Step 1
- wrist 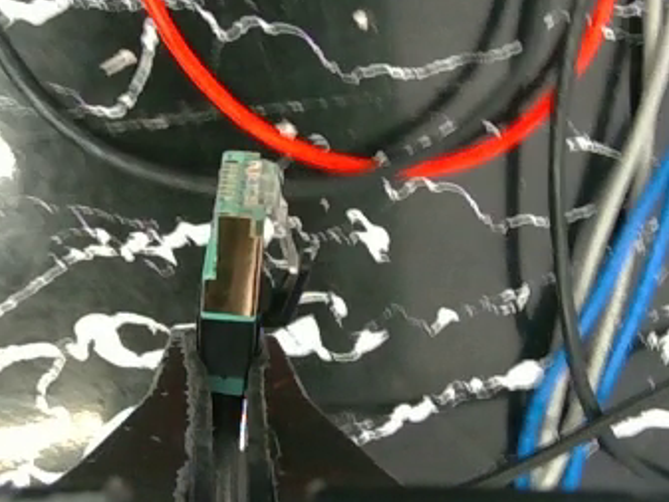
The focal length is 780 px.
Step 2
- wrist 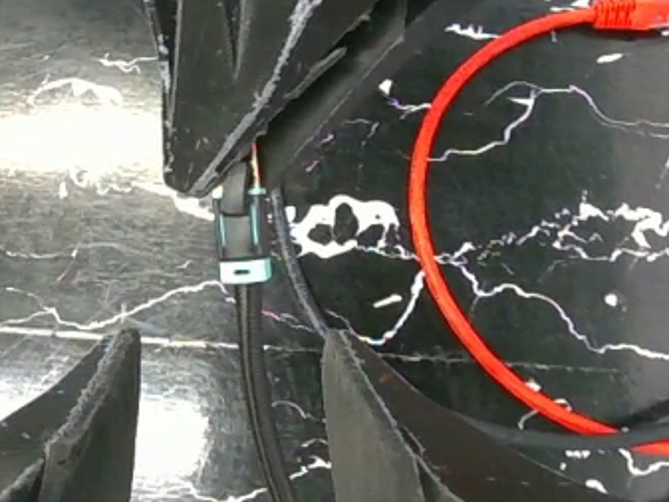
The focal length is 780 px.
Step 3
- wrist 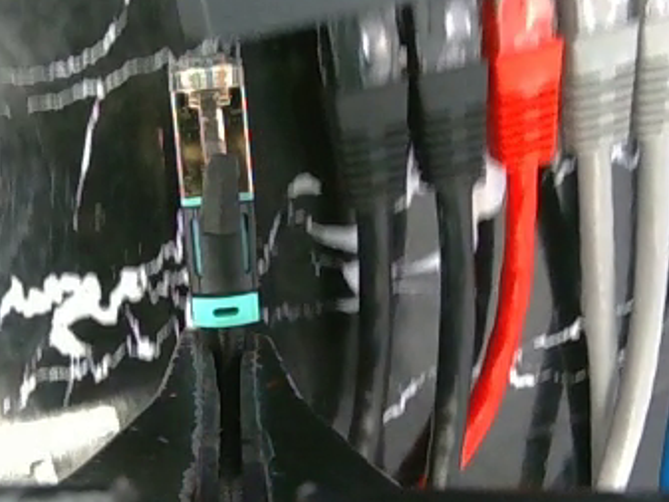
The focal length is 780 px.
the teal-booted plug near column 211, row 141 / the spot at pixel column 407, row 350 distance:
0.070m
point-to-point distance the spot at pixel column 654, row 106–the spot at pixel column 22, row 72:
0.113m
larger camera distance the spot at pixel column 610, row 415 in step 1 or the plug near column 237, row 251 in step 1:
the spot at pixel column 610, row 415 in step 1
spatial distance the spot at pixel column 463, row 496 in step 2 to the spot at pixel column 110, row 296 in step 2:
0.256m
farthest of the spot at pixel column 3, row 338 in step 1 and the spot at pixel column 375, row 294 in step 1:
the spot at pixel column 375, row 294 in step 1
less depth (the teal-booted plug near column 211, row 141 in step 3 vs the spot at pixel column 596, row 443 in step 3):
the teal-booted plug near column 211, row 141 in step 3
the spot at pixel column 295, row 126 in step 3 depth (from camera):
0.144m
